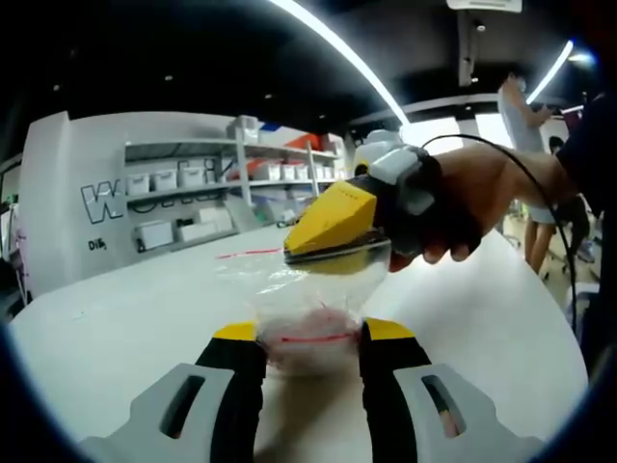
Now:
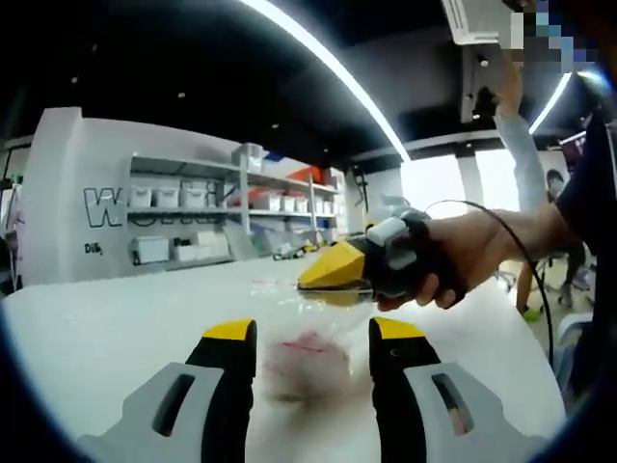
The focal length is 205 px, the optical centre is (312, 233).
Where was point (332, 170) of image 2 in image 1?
[330, 135]
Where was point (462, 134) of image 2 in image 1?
[460, 97]
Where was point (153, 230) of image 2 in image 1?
[155, 214]
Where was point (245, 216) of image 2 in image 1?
[245, 188]
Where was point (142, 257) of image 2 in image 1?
[146, 243]
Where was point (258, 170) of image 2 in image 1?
[255, 141]
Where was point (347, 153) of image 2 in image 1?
[344, 119]
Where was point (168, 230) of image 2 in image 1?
[169, 212]
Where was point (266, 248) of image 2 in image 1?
[269, 217]
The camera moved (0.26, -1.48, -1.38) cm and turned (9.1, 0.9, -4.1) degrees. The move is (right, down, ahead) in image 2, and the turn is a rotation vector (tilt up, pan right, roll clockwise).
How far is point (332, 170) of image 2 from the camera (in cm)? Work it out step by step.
Same point in image 1: (330, 135)
Lens distortion: too large to triangulate
Depth by eye ≈ 494.4 cm
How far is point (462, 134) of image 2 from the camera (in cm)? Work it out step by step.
Same point in image 1: (460, 97)
Lens distortion: too large to triangulate
Depth by eye ≈ 329.4 cm
